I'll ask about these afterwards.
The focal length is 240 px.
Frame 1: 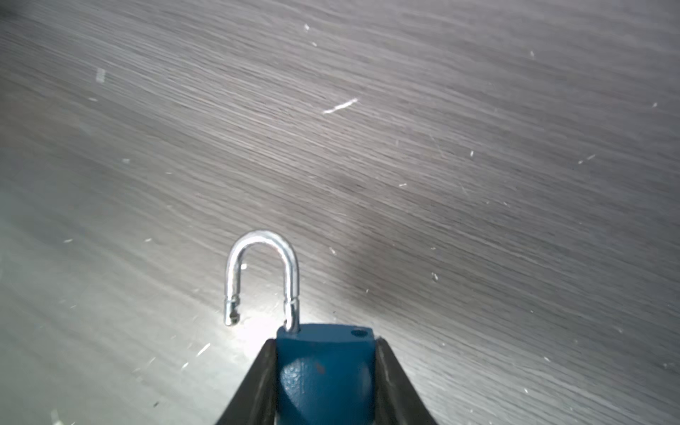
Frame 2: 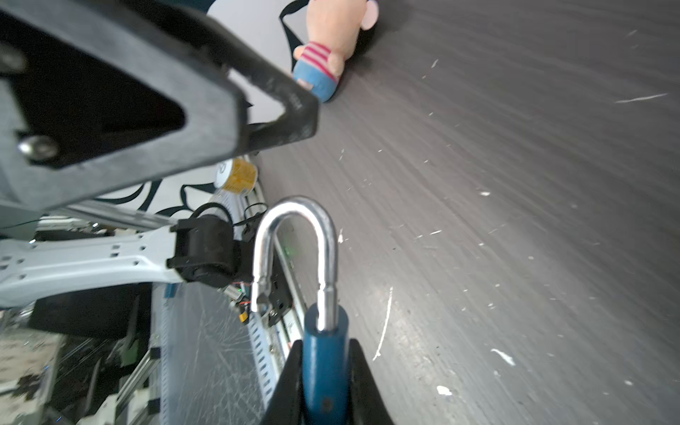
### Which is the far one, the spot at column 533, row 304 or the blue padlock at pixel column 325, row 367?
The spot at column 533, row 304

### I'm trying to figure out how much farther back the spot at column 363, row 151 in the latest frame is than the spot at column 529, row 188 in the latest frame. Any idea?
13.9 centimeters

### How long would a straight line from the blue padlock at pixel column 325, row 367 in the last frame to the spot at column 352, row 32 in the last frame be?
41.2 centimeters

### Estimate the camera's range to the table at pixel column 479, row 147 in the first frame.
14.0 centimeters

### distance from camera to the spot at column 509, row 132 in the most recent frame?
23.2 centimeters

